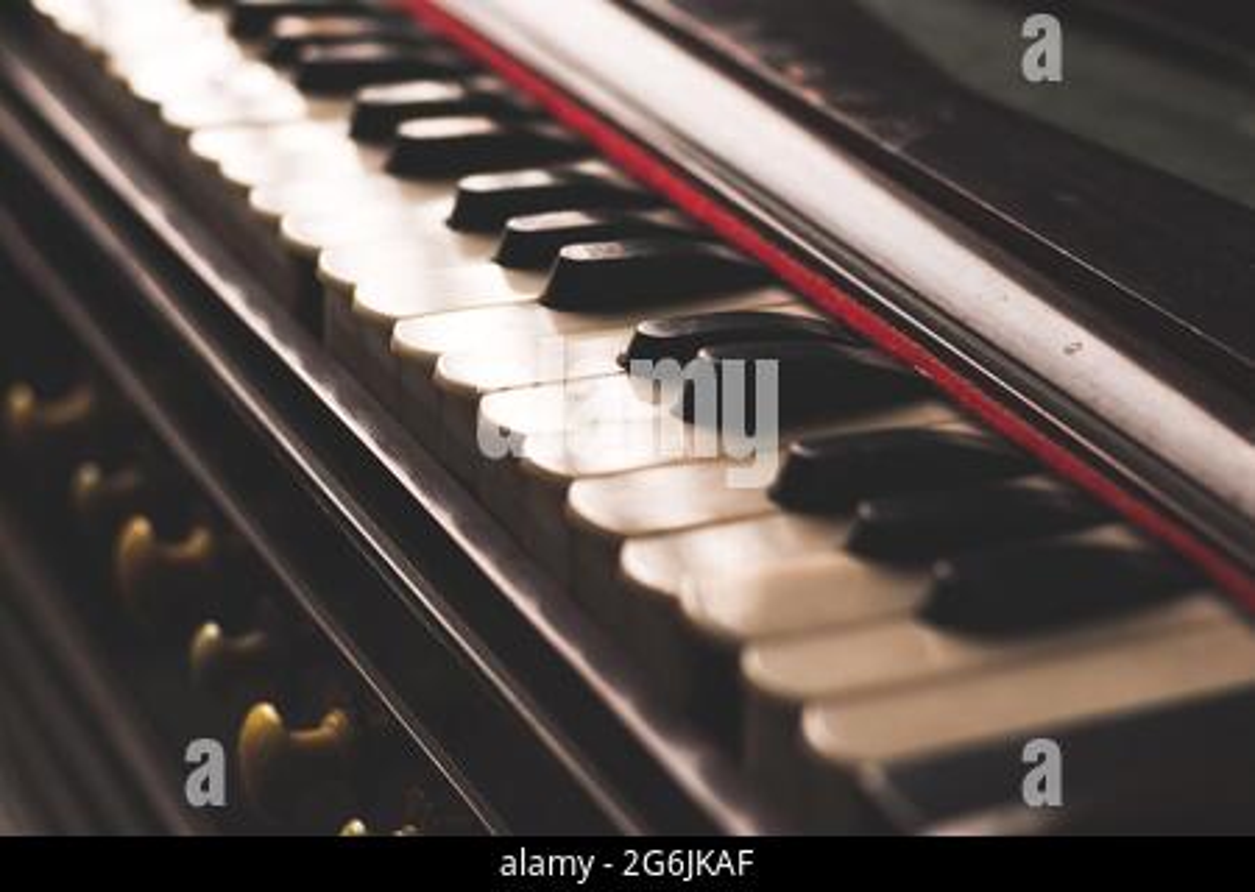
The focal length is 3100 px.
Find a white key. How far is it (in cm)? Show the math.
Position in the image: (910, 662)
Opposite edges: (748, 695), (1222, 606)
Size in the image = √((1222 − 748)² + (695 − 606)²) = 482 px
Physical size ≈ 11.7 cm
Distance = focal length × physical size / size in the image = 3100 × 11.7 / 482 = 75.2 cm
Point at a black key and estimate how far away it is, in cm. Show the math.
Position in the image: (1050, 586)
Opposite edges: (924, 603), (1189, 570)
Size in the image = √((1189 − 924)² + (603 − 570)²) = 267 px
Physical size ≈ 6.7 cm
Distance = focal length × physical size / size in the image = 3100 × 6.7 / 267 = 77.8 cm
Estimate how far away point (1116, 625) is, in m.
0.775
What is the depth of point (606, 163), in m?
1.098
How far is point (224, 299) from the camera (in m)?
1.052
